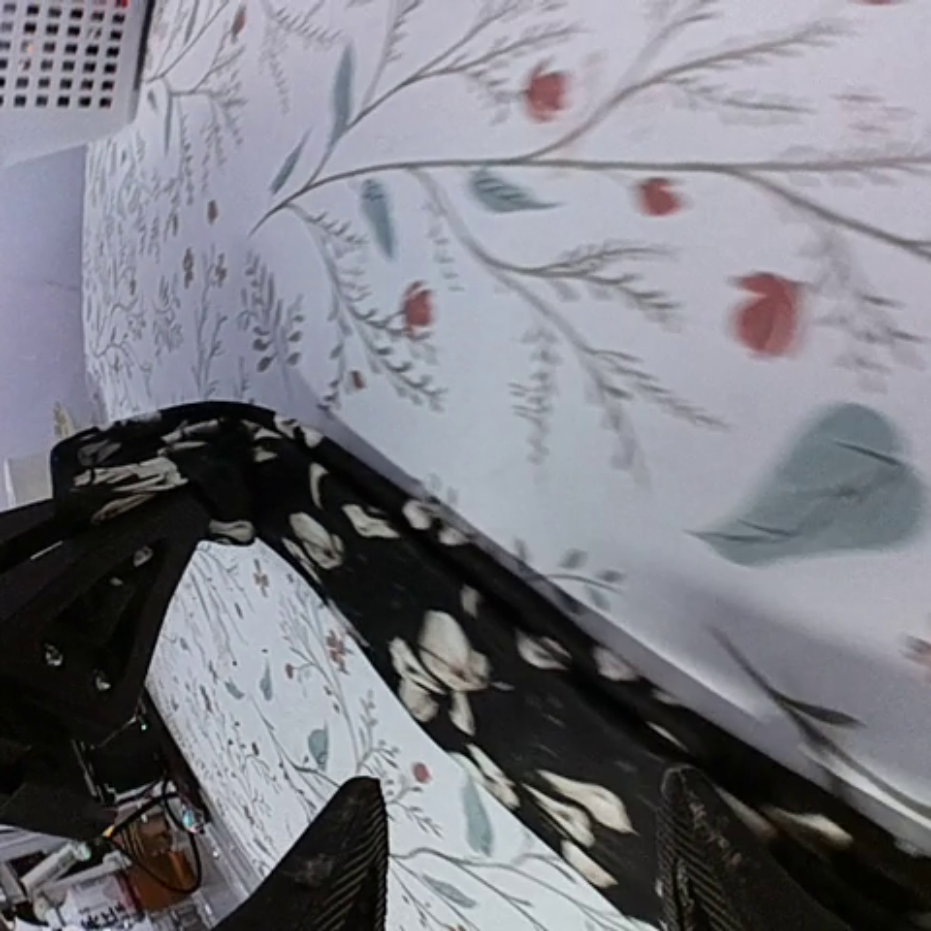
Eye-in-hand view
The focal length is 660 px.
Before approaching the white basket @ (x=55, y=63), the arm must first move 0.254 metres left and 0.176 metres up.
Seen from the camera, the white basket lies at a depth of 0.259 metres.
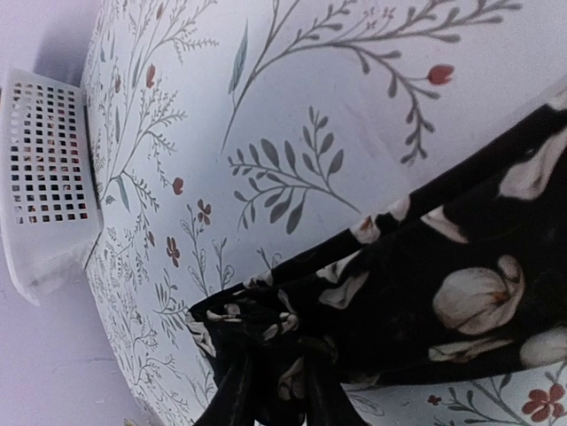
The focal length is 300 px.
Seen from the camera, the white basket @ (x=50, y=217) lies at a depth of 0.226 metres.
